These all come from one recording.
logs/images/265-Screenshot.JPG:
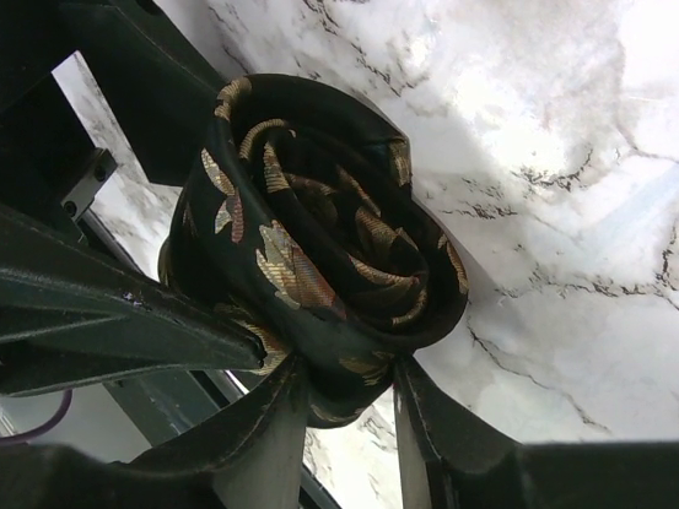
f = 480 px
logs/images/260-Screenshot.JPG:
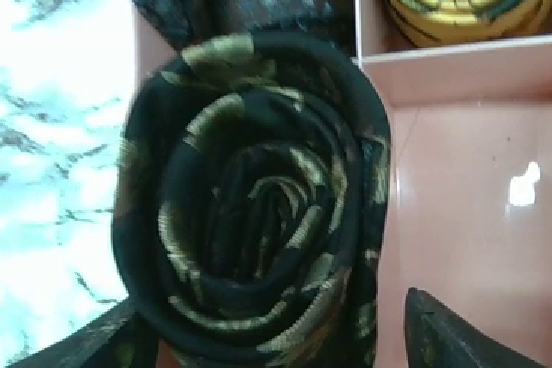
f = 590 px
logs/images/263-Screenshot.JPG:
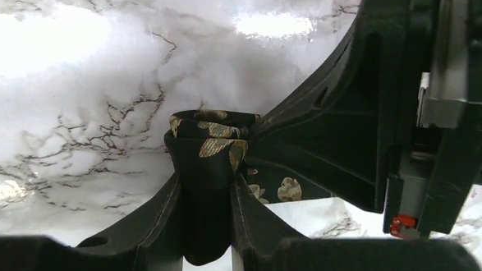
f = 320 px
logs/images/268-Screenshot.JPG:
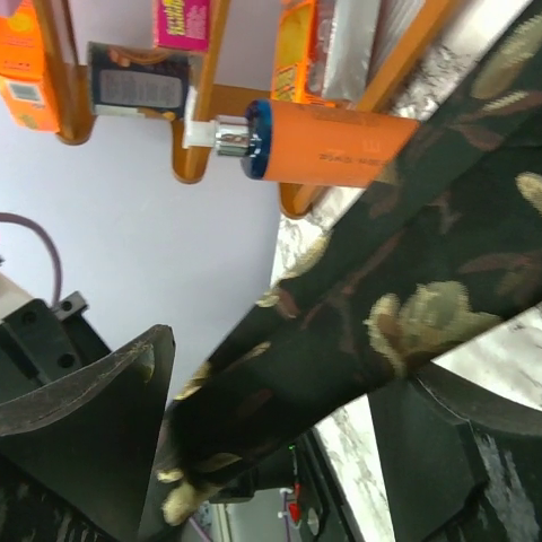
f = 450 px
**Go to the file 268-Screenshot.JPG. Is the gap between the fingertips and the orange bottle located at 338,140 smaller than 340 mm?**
Yes

